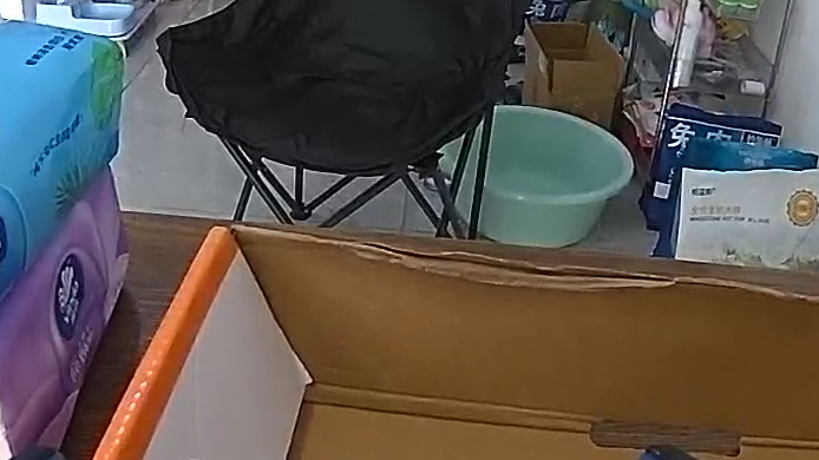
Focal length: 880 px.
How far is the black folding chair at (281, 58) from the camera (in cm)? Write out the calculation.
Physical size ≈ 54.0 cm
Opposite edges: (157, 38), (504, 94)
Size in the image = √((504 - 157)² + (94 - 38)²) = 351 px
Distance from the camera = focal length × physical size / size in the image = 880 × 54.0 / 351 = 135.4 cm
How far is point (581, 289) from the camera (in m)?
0.275
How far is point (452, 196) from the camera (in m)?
1.532
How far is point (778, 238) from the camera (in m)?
1.443
